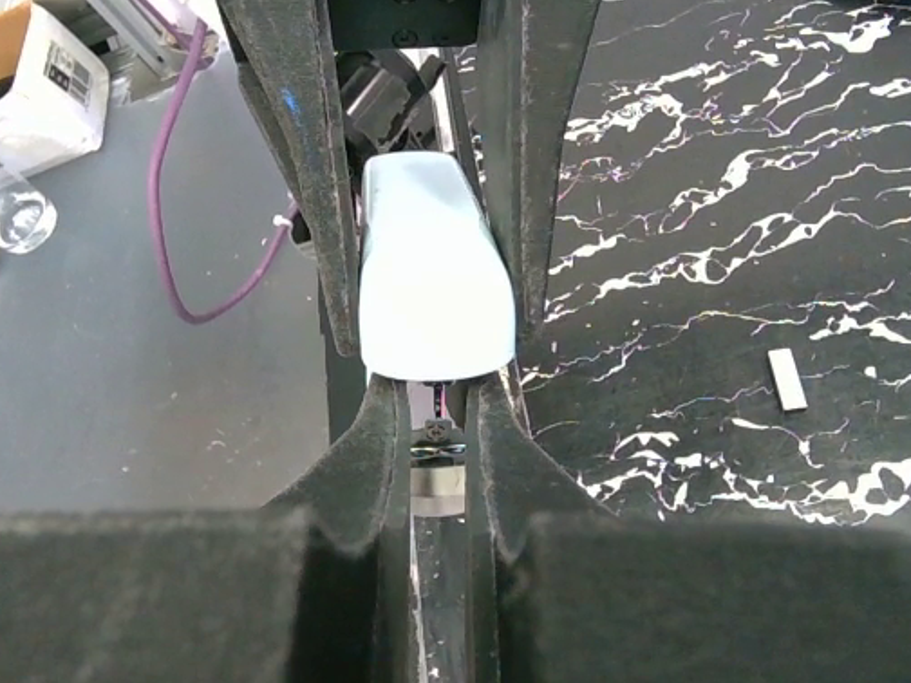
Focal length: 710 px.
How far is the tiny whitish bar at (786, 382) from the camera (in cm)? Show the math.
Actual size ≈ 3.7 cm
Edge pixels: (779, 349), (794, 412)
Apparent size = √((794 - 779)² + (412 - 349)²) = 65 px
Depth = focal length × actual size / apparent size = 710 × 3.7 / 65 = 40.4 cm
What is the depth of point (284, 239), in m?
0.592
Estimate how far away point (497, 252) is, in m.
0.144
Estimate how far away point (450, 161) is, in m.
0.162
